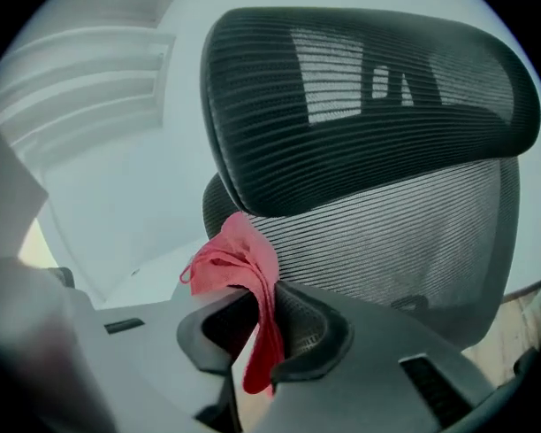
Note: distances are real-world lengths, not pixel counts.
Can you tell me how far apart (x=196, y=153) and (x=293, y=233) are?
2.632 feet

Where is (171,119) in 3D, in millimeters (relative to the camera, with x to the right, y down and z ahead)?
(-671, -650, 657)

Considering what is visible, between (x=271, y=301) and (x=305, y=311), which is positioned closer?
(x=305, y=311)

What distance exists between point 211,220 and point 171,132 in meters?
1.02

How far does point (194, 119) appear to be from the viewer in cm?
56.2

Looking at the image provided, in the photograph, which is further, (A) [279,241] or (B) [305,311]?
(A) [279,241]

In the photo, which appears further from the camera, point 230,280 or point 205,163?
point 205,163

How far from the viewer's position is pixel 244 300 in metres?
0.08

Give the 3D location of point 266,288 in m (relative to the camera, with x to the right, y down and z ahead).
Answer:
(-0.003, 0.056, 0.098)

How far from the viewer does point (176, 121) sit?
638 millimetres

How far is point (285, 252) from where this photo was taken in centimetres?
13.9

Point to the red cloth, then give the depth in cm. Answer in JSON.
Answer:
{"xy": [237, 264], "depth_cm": 10.9}

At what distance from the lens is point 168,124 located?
69.2 cm

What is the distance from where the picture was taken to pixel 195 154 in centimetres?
68.2

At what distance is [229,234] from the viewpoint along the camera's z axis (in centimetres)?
11.8

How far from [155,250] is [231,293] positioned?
3.188 ft

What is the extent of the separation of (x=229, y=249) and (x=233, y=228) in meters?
0.02

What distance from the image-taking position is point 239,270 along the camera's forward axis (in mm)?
106
